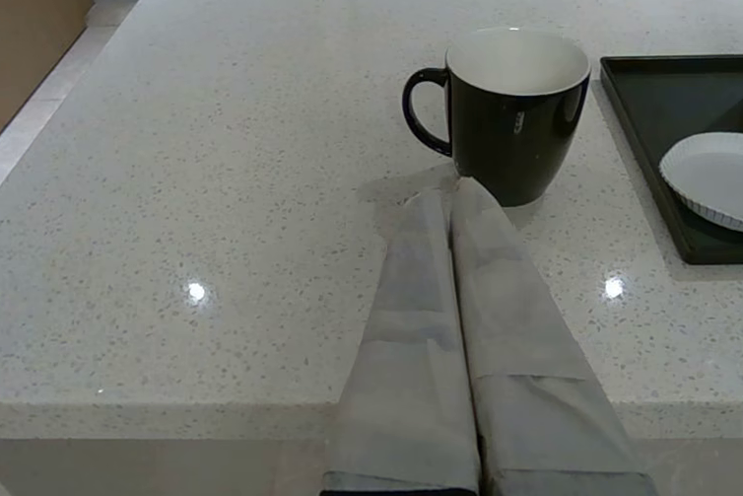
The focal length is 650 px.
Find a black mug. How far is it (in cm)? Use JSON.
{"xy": [511, 77], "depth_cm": 45.1}
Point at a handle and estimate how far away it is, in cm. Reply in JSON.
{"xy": [433, 75], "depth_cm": 42.5}
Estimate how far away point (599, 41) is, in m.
0.637
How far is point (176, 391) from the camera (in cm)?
35.3
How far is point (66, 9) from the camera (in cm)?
275.8
